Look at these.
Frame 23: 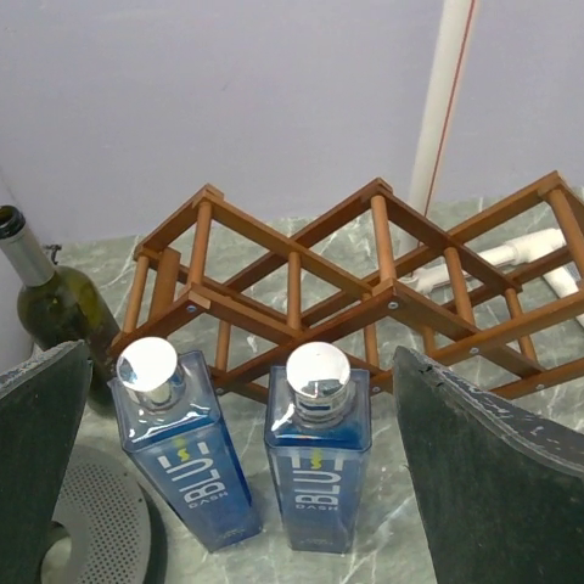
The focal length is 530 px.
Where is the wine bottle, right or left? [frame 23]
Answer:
left
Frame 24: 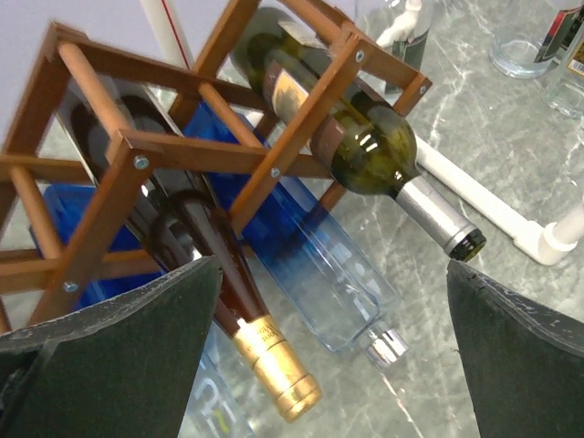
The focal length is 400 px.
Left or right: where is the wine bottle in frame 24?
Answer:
left
